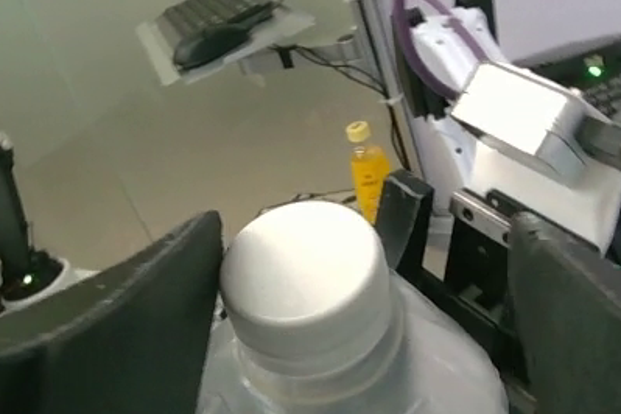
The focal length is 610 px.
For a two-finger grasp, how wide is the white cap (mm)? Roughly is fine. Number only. 36
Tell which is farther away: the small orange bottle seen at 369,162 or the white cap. small orange bottle
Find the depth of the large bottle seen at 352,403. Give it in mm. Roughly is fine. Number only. 144
